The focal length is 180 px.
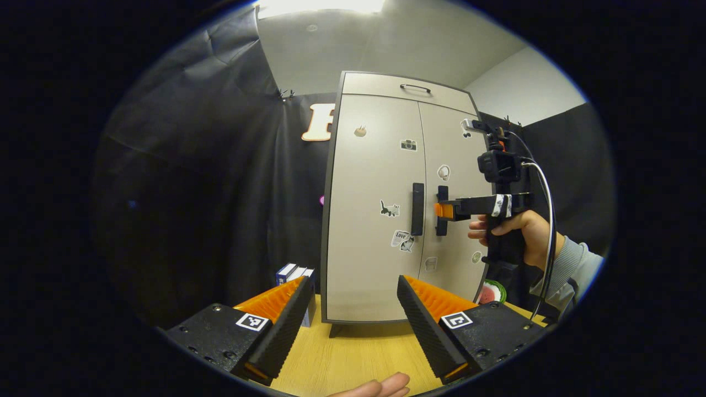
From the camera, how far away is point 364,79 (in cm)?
46.4

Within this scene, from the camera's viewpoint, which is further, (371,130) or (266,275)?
(266,275)

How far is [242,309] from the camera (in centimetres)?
7.3

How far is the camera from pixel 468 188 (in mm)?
423

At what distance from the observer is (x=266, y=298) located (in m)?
0.09

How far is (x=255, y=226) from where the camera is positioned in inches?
27.56

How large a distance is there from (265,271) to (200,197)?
550mm

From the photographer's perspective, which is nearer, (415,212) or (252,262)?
(415,212)

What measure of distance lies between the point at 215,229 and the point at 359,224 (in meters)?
0.47

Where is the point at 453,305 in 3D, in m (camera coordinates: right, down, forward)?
(0.065, 0.076, 0.081)

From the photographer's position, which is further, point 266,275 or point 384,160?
point 266,275

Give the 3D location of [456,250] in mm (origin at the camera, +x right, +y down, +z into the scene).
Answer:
(289, 155, 412)

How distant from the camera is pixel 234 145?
0.51 m

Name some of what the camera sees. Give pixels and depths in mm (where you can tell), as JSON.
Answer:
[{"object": "wooden table", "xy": [353, 358]}, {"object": "beige double-door shoe cabinet", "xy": [380, 231], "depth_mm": 416}, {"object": "handle", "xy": [415, 87], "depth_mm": 461}]

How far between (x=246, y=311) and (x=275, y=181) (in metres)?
0.85

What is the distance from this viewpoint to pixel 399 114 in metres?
0.45

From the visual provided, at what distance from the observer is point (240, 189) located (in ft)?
1.97

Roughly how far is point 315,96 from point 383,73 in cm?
59.4
